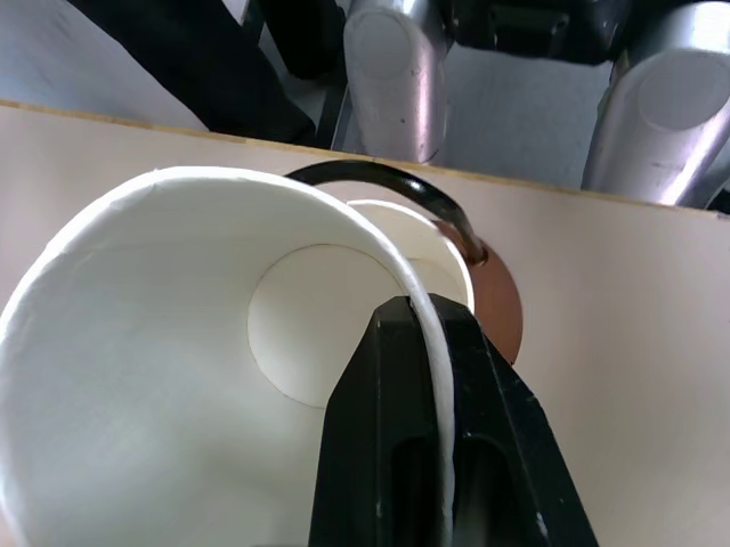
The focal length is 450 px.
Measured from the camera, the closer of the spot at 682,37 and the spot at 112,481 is the spot at 112,481.
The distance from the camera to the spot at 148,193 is 6.5 cm.
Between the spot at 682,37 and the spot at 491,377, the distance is 34.2 cm.
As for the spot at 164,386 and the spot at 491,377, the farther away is the spot at 164,386.
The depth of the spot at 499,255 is 22.8 cm.
